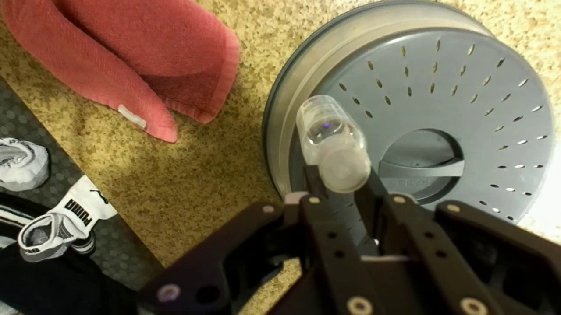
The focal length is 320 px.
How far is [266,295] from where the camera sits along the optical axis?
0.404 meters

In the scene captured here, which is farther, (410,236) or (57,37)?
(57,37)

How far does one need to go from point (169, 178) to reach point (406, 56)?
262 millimetres

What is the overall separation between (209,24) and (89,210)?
42.3cm

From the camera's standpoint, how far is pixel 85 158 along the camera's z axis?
1.125ft

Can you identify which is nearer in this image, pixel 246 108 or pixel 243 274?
pixel 243 274

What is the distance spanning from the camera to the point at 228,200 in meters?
0.360

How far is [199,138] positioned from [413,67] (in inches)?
8.45

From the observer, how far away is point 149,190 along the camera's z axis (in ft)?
1.167

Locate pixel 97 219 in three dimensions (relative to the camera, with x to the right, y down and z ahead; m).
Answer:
(-0.313, 0.105, 0.546)

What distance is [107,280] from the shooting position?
60.1 centimetres

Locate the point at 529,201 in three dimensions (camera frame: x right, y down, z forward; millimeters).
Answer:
(204, 36, 266)

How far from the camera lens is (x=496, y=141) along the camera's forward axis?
0.816ft

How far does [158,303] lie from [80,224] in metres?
0.556

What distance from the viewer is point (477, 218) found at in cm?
11.6

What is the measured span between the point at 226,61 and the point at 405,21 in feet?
0.510

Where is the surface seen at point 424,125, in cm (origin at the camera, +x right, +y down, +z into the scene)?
(10.8, -2.5, 24.5)

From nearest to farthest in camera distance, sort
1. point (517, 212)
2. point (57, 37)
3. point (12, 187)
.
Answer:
1. point (57, 37)
2. point (517, 212)
3. point (12, 187)

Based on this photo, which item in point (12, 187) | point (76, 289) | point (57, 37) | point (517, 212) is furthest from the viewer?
point (76, 289)

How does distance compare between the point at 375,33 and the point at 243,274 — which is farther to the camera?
the point at 375,33

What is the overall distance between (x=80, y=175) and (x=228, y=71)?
0.393 meters

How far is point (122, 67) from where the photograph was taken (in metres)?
0.259

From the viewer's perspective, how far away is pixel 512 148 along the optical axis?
25.1cm
